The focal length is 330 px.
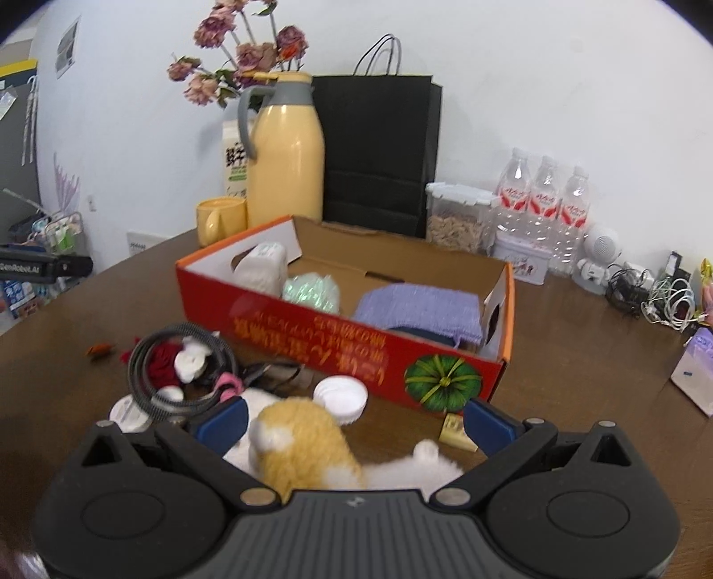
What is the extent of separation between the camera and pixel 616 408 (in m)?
0.262

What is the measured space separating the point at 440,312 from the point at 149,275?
1.410 ft

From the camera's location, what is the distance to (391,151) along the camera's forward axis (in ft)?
1.736

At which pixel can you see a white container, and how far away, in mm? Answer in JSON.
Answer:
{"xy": [261, 267], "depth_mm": 338}

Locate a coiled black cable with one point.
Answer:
[138,365]

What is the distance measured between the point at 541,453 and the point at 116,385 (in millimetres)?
327

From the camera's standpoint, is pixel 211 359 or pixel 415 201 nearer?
pixel 211 359

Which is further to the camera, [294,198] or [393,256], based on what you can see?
[294,198]

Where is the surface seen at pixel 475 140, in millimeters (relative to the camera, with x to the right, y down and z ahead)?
(232, -355, 553)

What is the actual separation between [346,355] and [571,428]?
0.216 m

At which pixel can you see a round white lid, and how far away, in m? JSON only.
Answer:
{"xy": [341, 394], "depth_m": 0.249}

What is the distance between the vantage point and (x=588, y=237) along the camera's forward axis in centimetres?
50.6

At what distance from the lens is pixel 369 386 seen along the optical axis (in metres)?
0.267

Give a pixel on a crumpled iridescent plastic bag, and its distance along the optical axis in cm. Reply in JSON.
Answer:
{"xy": [312, 292], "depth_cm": 32.2}

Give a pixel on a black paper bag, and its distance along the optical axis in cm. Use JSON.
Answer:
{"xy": [379, 152], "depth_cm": 54.0}

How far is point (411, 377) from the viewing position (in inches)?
9.60

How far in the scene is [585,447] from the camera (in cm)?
6.7

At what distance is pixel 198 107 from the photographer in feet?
2.436

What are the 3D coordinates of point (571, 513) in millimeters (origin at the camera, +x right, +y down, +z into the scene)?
(39, 36, 44)

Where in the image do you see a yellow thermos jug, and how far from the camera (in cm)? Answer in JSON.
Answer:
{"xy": [285, 156], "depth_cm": 47.3}

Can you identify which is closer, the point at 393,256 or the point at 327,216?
the point at 393,256

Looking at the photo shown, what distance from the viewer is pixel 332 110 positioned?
541mm

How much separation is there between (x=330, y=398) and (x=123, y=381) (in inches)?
7.96
